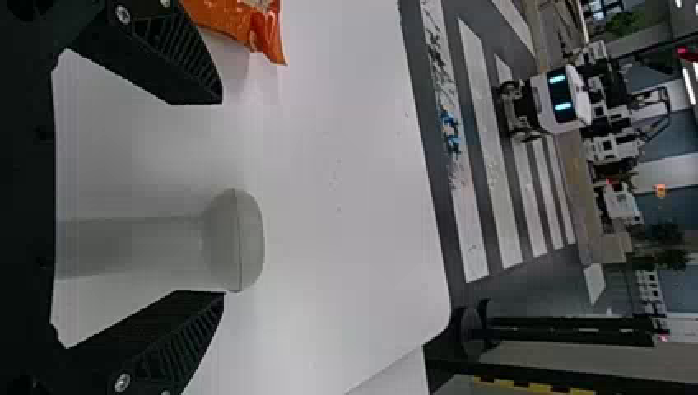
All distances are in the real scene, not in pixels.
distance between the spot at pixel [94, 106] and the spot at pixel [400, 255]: 35.3 centimeters
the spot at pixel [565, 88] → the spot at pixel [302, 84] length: 367.4 centimeters
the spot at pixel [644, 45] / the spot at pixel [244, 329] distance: 1584.3 centimeters
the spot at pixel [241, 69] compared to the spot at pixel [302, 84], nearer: the spot at pixel [241, 69]
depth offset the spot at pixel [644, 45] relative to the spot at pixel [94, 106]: 1150.7 centimeters
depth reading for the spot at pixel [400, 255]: 46.2 centimeters
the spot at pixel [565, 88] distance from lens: 331.7 centimeters
